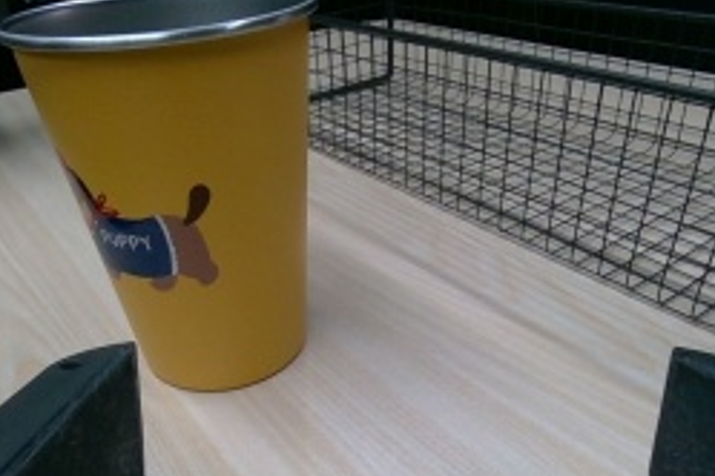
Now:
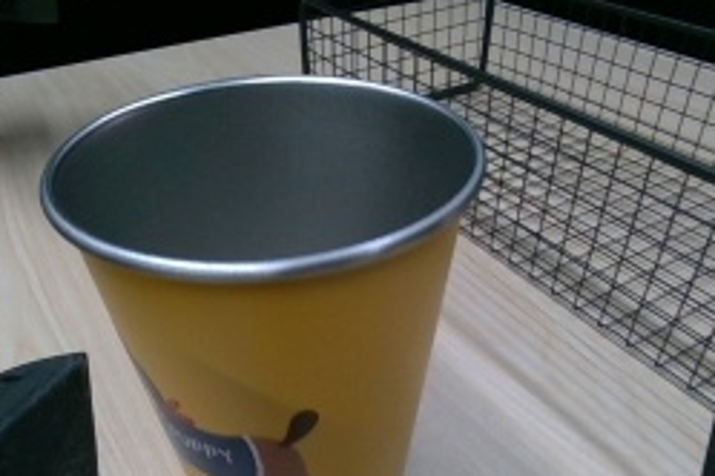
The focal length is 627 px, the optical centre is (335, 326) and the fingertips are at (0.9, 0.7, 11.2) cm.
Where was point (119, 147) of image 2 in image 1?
[54, 30]
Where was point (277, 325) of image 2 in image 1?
[164, 93]
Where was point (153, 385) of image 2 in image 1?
[84, 187]
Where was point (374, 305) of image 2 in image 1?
[240, 83]
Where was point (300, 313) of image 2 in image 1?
[180, 82]
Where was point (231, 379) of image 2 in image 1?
[138, 158]
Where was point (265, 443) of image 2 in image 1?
[173, 220]
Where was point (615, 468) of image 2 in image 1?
[487, 307]
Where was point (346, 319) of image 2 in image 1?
[216, 91]
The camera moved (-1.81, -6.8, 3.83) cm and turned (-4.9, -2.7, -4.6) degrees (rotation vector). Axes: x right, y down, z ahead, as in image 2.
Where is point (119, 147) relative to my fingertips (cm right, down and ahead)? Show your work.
Same point in image 1: (54, 30)
Lens distortion: small
Corrected for the turn = (54, 30) rotated by (4.9, 2.7, 4.6) degrees = (104, -53)
Disparity in y = -53 − 147 = -200 px
Pixels from centre = -53 − 326 = -379 px
Depth = (focal length × move down − pixels from centre × move ahead) / disparity = (627 × (-6.8) − (-379) × 3.83) / (-200) = (-4263.6 − (-1451.57)) / (-200) = -2812.03 / (-200) = 14.1 cm
Right of the camera = (x − centre x) × depth / focal length = (119 − 335) × 14.1 / 627 = -4.9 cm
Down from the camera = (y − centre y) × depth / focal length = (147 − 326) × 14.1 / 627 = -4.0 cm
From the fingertips = (right, down, depth) − fingertips = (-4.9, -4.0, 14.1) − (0.9, 0.7, 11.2) = (-5.8, -4.7, 2.9) cm
Between the fingers? no
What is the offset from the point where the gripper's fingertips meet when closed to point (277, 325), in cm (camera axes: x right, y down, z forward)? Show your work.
Same point in image 1: (164, 93)
Lens distortion: small
Corrected for the turn = (164, 93) rotated by (4.9, 2.7, 4.6) degrees = (211, 21)
Disparity in y = 21 − 325 = -304 px
Pixels from centre = 21 − 326 = -305 px
Depth = (focal length × move down − pixels from centre × move ahead) / disparity = (627 × (-6.8) − (-305) × 3.83) / (-304) = (-4263.6 − (-1168.15)) / (-304) = -3095.45 / (-304) = 10.2 cm
Right of the camera = (x − centre x) × depth / focal length = (277 − 335) × 10.2 / 627 = -0.9 cm
Down from the camera = (y − centre y) × depth / focal length = (325 − 326) × 10.2 / 627 = 0.0 cm
From the fingertips = (right, down, depth) − fingertips = (-0.9, 0.0, 10.2) − (0.9, 0.7, 11.2) = (-1.8, -0.7, -1.0) cm
Between the fingers? yes
